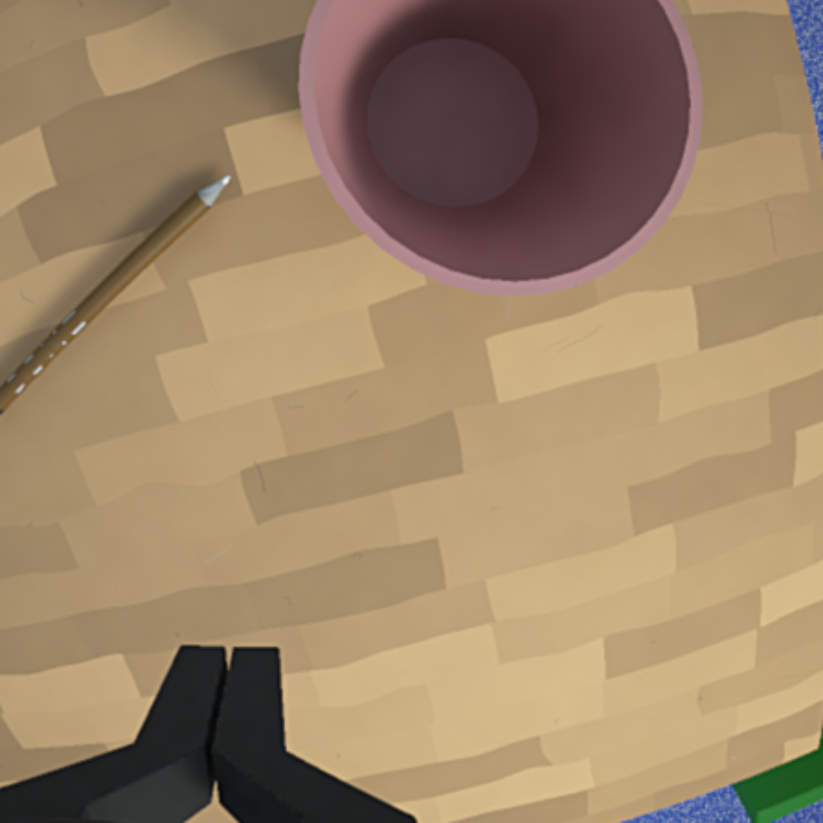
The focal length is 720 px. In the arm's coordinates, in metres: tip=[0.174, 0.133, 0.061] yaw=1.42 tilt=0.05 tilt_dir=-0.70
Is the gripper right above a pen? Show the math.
Pen: at (98, 302)
Going straight down, the gripper lands at: (295, 396)
Error right in the image ≈ -0.062 m
Error up in the image ≈ 0.034 m
Image right, in the arm's axes = (cos(yaw), sin(yaw)) = (cos(1.42), sin(1.42)) = (0.150, 0.989)
Image up, in the arm's axes = (-sin(yaw), cos(yaw)) = (-0.989, 0.150)
Move = error right × image right + error up × image up = -0.062 × (0.150, 0.989) + 0.034 × (-0.989, 0.150) = (-0.043, -0.056) m
Goal = tip + move = (0.174, 0.133) + (-0.043, -0.056) = (0.131, 0.077) m
Distance to move = √((-0.043)² + (-0.056)²) = 0.071 m
Lined up (within 0.02 m)? 0.071 ≥ 0.02, so no
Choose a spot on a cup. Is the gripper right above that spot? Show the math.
Cup: at (502, 120)
Going straight down, the gripper lands at: (295, 396)
Error right in the image ≈ 0.066 m
Error up in the image ≈ 0.090 m
Image right, in the arm's axes = (cos(yaw), sin(yaw)) = (cos(1.42), sin(1.42)) = (0.150, 0.989)
Image up, in the arm's axes = (-sin(yaw), cos(yaw)) = (-0.989, 0.150)
Move = error right × image right + error up × image up = 0.066 × (0.150, 0.989) + 0.090 × (-0.989, 0.150) = (-0.079, 0.079) m
Goal = tip + move = (0.174, 0.133) + (-0.079, 0.079) = (0.095, 0.212) m
Distance to move = √((-0.079)² + 0.079²) = 0.112 m
Lined up (within 0.02 m)? 0.112 ≥ 0.02, so no
